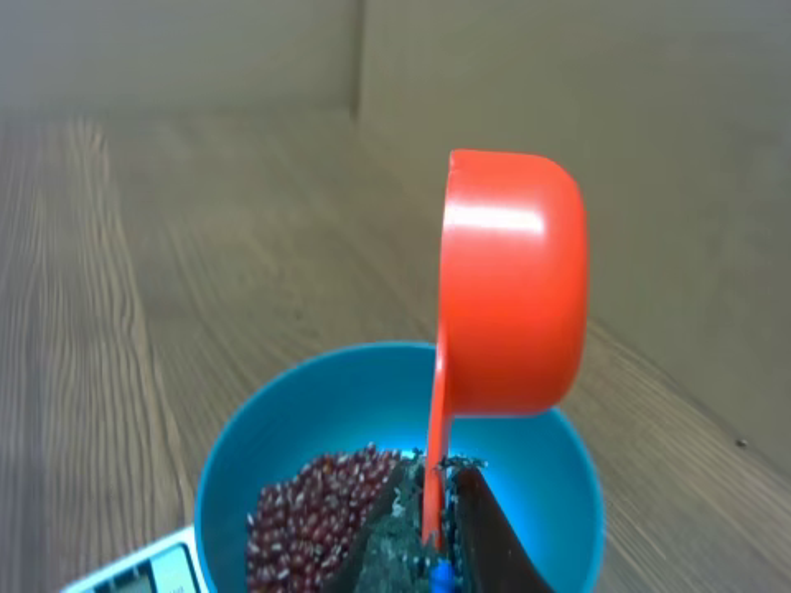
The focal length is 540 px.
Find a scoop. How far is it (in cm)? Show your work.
Pixel: (514, 252)
Endpoints: (437, 346), (578, 356)
Span in the image = √((578 - 437)² + (356 - 346)²) = 141 px
Physical span ≈ 2.9 cm
Depth = focal length · physical span / span in the image = 540 · 2.9 / 141 = 11.1 cm
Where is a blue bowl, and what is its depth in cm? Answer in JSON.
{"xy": [346, 401], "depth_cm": 29.7}
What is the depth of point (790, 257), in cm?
35.5
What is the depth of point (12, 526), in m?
0.290
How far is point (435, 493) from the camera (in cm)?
7.9
